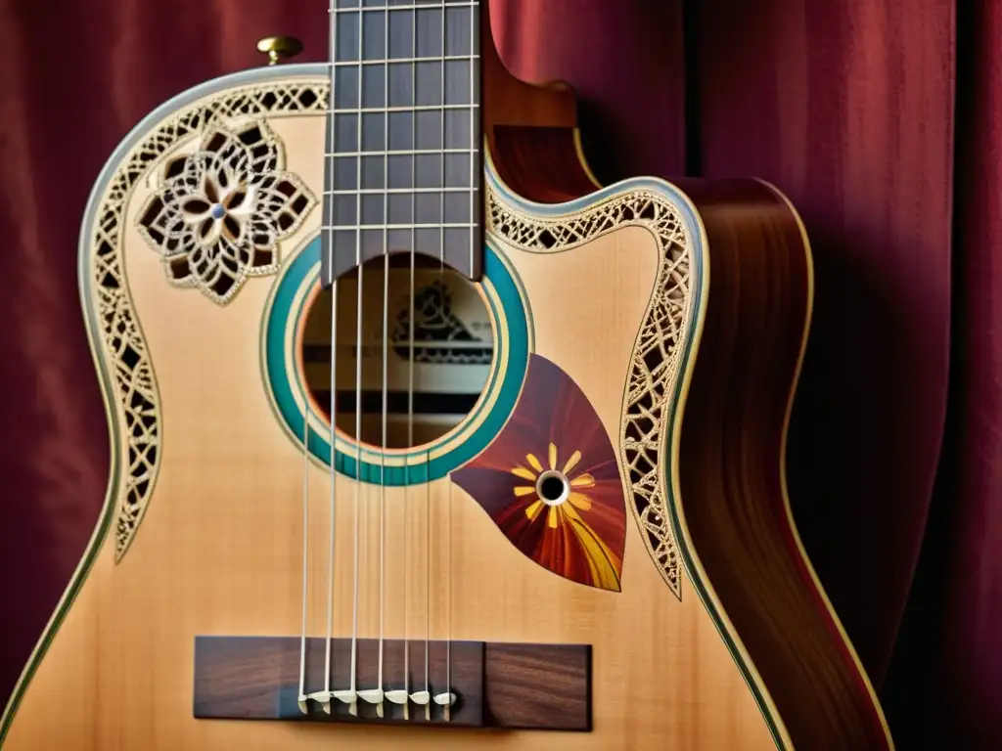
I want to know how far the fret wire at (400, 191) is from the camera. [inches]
29.6 inches or so.
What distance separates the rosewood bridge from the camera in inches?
28.3 inches or so.
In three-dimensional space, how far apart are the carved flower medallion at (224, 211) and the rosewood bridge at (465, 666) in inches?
Just about 8.8 inches.
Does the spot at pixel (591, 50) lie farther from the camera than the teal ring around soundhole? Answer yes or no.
Yes.
